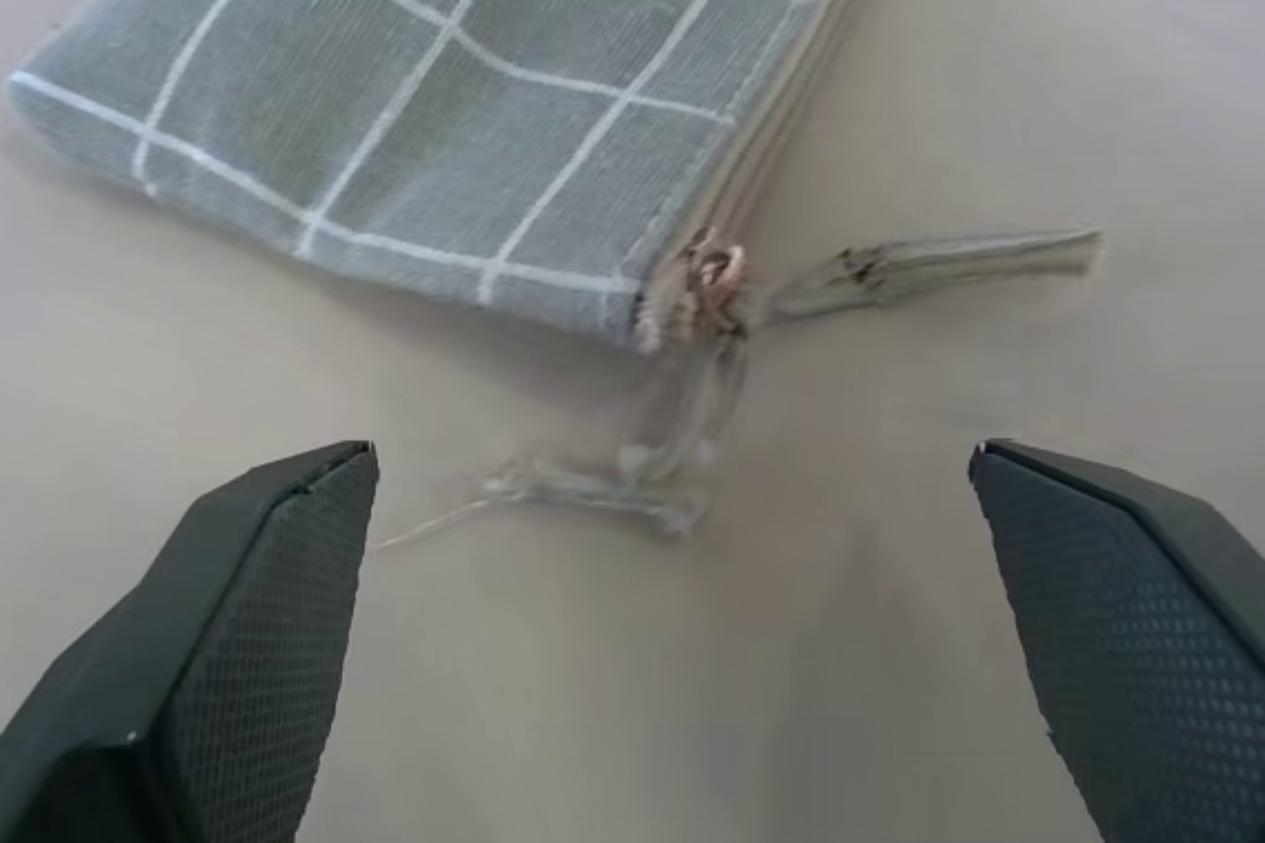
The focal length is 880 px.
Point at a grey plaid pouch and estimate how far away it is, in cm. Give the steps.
Position in the image: (476, 87)
Endpoints: (16, 110), (783, 110)
Size in the image = 783 - 16 = 767 px
Physical size ≈ 12.4 cm
Depth = focal length · physical size / size in the image = 880 · 12.4 / 767 = 14.2 cm
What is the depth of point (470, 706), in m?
0.099
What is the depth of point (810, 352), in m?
0.127
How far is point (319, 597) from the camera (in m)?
0.082
